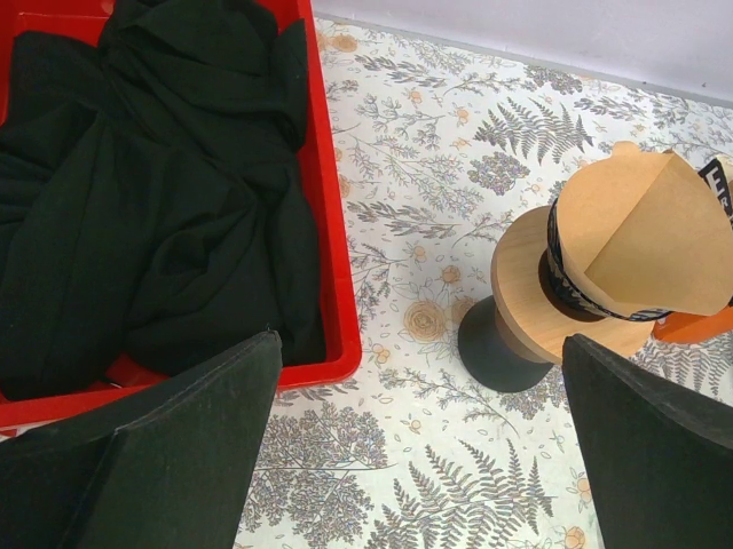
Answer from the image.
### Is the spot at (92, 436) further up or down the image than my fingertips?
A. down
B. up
A. down

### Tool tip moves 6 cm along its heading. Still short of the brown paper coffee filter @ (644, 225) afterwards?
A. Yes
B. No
A. Yes

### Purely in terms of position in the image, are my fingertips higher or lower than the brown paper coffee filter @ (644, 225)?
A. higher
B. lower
B. lower

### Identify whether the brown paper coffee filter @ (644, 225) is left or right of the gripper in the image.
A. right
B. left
A. right

